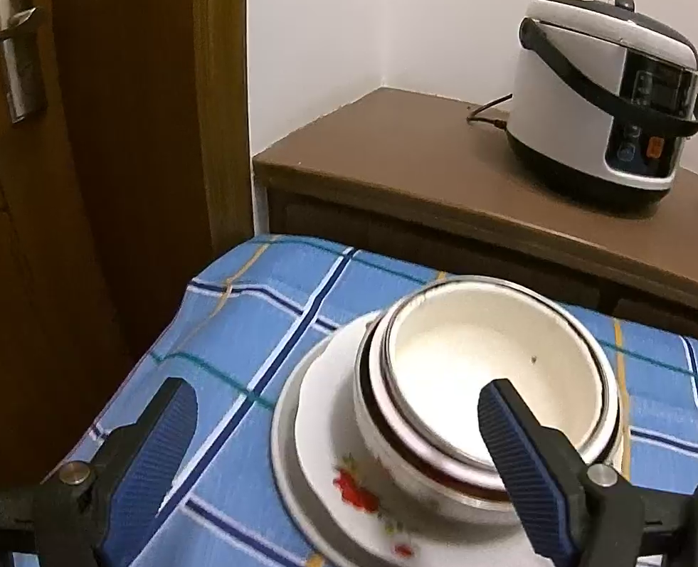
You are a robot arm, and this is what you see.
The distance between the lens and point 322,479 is 181 mm.
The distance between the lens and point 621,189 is 366 mm.
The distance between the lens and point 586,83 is 318 mm.
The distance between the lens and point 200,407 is 243 mm.
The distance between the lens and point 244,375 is 265 mm.
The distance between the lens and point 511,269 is 381 mm.
